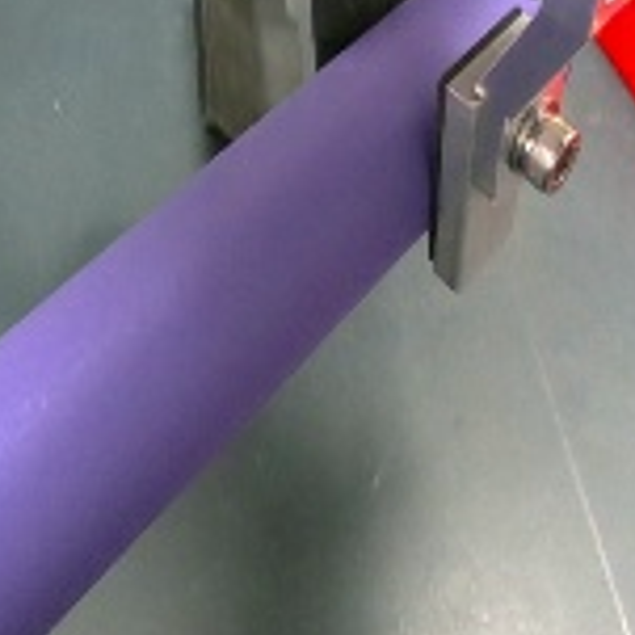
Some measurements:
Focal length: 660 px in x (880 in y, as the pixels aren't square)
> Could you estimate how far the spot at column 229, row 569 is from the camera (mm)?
Roughly 229 millimeters.
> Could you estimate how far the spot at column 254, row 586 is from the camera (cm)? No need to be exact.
23 centimeters, roughly.
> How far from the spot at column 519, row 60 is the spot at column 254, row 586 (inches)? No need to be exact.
My estimate is 6 inches.
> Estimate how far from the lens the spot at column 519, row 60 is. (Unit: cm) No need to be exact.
Its depth is about 11 centimeters.
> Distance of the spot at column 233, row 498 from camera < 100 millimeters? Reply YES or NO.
NO.
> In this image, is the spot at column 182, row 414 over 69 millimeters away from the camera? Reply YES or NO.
YES.
